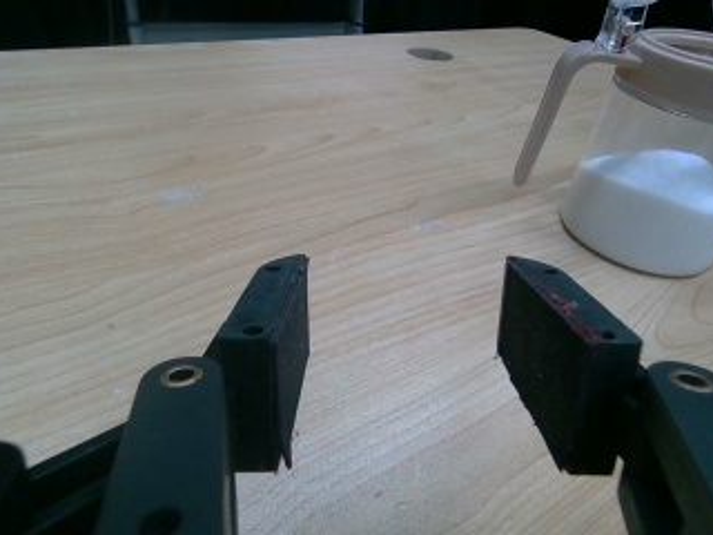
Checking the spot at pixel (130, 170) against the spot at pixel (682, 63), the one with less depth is the spot at pixel (682, 63).
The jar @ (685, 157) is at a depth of 19.9 cm.
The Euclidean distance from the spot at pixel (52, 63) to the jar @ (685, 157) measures 43.1 cm.
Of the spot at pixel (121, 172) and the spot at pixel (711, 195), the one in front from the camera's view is the spot at pixel (711, 195).
